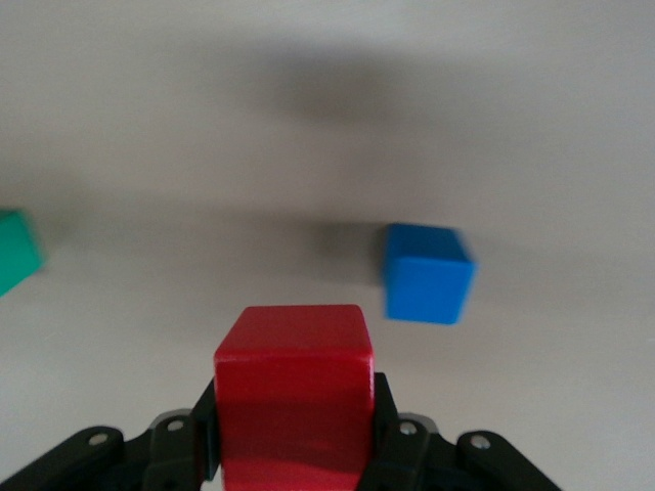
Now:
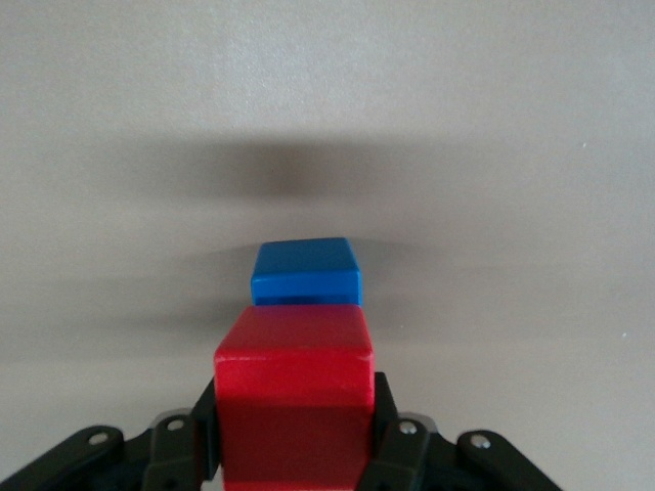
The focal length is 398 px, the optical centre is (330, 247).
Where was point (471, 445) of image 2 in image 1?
on the gripper
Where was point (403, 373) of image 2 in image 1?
[473, 334]
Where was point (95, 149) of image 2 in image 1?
[290, 133]
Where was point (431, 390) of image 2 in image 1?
[490, 350]
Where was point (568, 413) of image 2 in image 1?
[591, 387]
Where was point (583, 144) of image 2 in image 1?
out of view
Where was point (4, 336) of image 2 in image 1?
[190, 254]
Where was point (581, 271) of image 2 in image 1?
[638, 285]
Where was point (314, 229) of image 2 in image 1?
[438, 218]
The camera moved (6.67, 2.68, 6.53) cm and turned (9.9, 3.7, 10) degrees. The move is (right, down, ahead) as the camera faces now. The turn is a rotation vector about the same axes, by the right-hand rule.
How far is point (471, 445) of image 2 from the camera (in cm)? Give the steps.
Same point in image 1: it moves with the camera, so can't triangulate
Depth ≈ 10.5 cm
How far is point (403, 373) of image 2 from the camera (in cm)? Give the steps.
Same point in image 1: (473, 334)
Lens distortion: small
Corrected for the turn = (473, 334) rotated by (-9.9, -3.7, -10) degrees = (470, 381)
Parallax in x = 470 − 403 = 67 px
Pixels from centre = 470 − 330 = 140 px
Depth = (focal length × move right − pixels from centre × move ahead) ÷ parallax = (398 × 6.67 − 140 × 6.53) ÷ 67 = (2654.66 − 914.2) ÷ 67 = 1740.46 ÷ 67 = 26.0 cm
